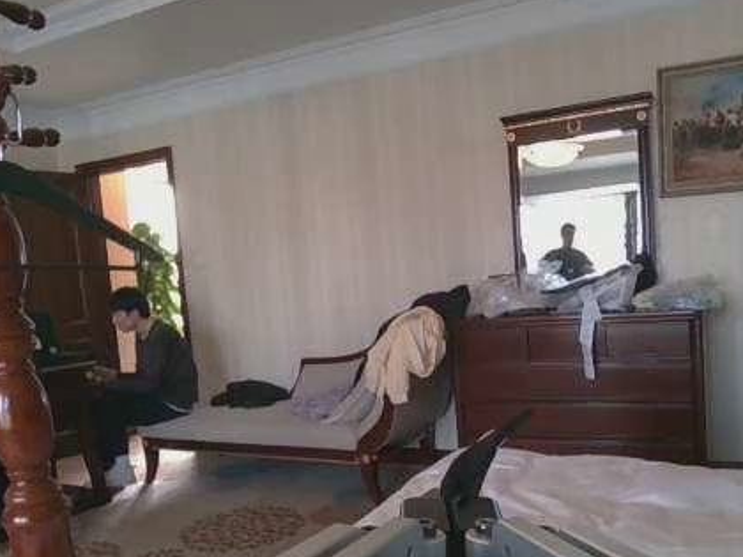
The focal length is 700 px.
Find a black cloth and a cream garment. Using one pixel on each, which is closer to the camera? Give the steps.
Black cloth: pixel (163, 375), depth: about 403.0 cm
Cream garment: pixel (407, 349), depth: about 325.0 cm
Depths: 325.0 < 403.0
Answer: cream garment
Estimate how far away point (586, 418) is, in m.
3.212
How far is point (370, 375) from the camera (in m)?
3.390
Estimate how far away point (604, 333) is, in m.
3.129
